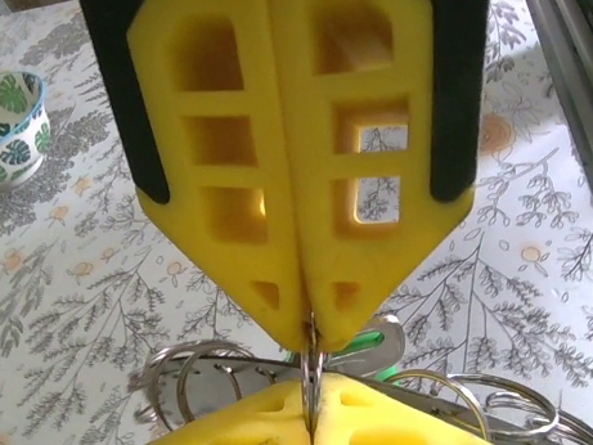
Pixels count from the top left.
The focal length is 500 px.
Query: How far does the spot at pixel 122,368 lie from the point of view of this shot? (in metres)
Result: 0.271 m
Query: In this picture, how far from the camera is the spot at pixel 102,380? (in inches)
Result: 10.6 in
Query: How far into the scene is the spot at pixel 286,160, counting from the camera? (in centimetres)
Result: 7.0 cm
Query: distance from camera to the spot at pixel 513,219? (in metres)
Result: 0.269 m
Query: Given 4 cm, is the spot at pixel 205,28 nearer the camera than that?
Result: no
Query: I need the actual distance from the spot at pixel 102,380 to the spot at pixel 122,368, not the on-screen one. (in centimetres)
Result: 1.2 cm
